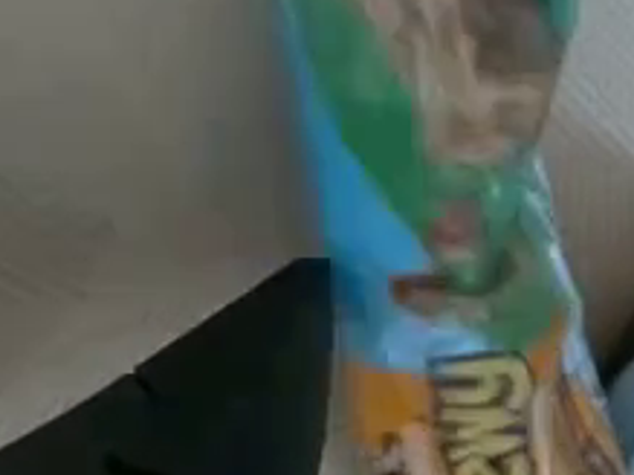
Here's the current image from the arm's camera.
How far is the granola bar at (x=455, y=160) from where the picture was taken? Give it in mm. Estimated at 99 mm.
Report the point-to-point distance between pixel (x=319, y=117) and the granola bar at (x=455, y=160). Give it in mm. 15 mm or so.
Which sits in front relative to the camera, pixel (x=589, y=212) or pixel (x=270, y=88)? It looks like pixel (x=270, y=88) is nearer.
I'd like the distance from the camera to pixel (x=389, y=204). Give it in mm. Depth: 103 mm.
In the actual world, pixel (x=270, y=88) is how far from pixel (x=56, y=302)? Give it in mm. I'd say 35 mm.
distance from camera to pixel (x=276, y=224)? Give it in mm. It's about 119 mm away.
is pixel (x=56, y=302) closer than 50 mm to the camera No
